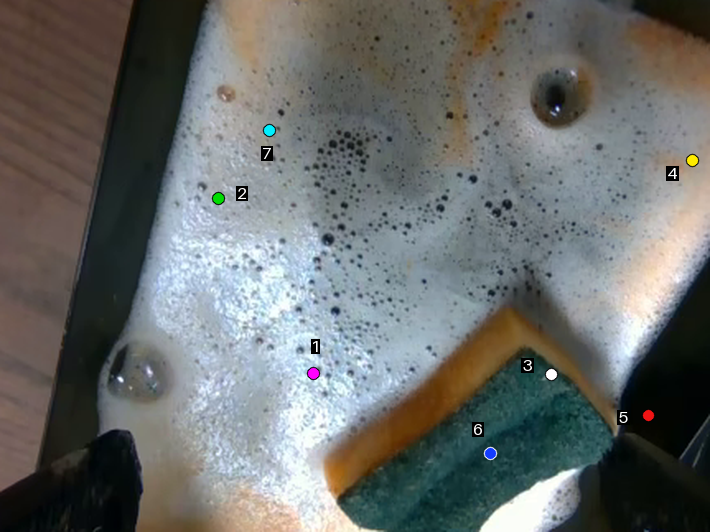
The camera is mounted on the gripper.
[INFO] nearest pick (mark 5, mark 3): Mark 3
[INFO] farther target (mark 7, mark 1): Mark 1
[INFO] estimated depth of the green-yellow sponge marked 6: 17.4 cm
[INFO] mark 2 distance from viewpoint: 17.5 cm
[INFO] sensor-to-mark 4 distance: 16.5 cm
